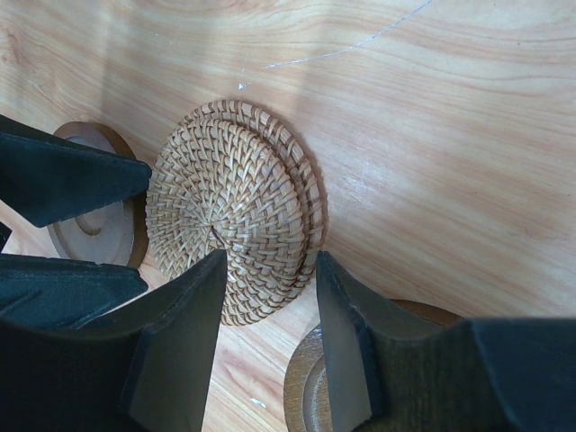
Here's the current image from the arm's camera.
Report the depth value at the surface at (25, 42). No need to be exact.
I'd say 10 inches.
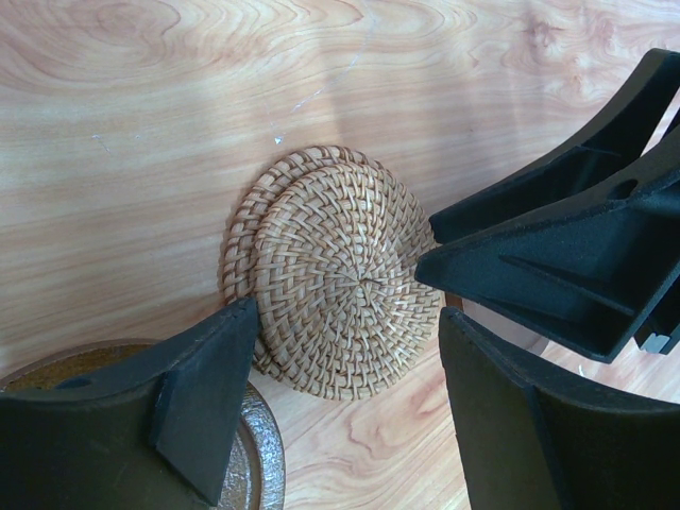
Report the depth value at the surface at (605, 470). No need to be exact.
I'd say 2 inches.
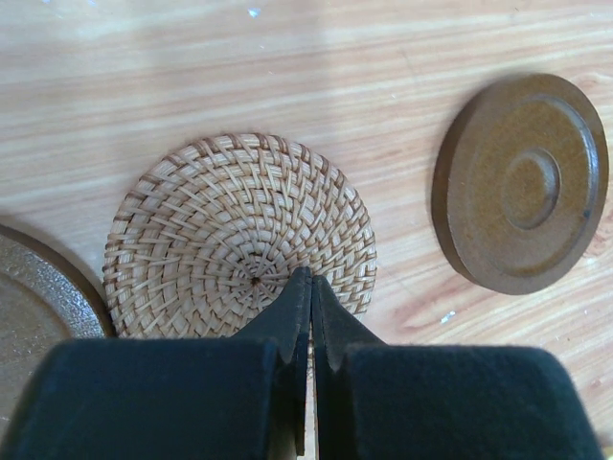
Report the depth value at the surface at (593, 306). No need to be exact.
I'd say 9 inches.
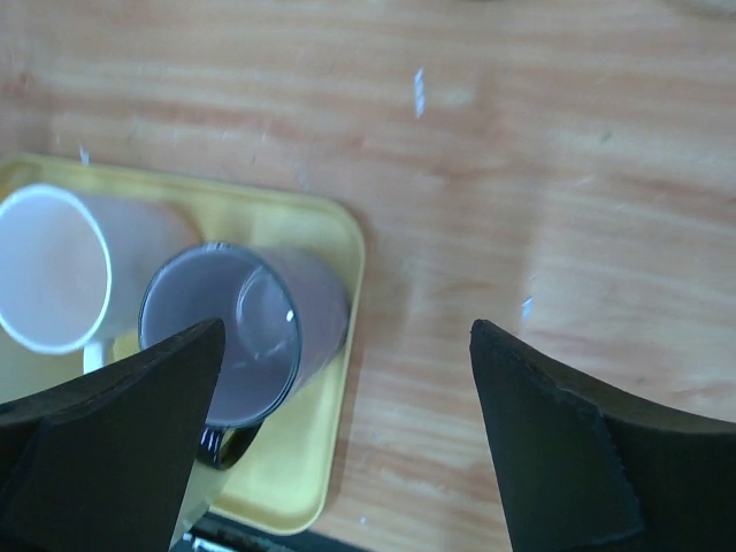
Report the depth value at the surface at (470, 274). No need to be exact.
I'd say 10 inches.
